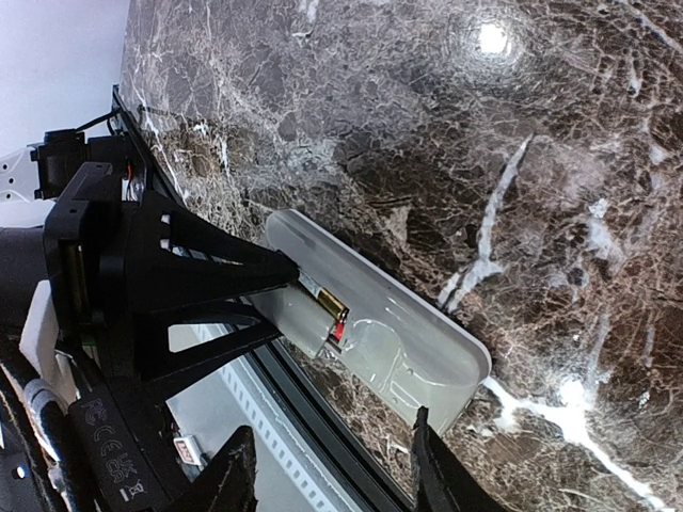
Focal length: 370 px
point (506, 326) camera distance:
4.7 inches.
point (328, 185) depth from viewpoint:
6.8 inches.
further back: point (493, 394) or point (589, 276):
Point (493, 394).
closest to lens, point (493, 293) or point (189, 111):
Point (493, 293).
distance camera to point (487, 118):
4.3 inches.
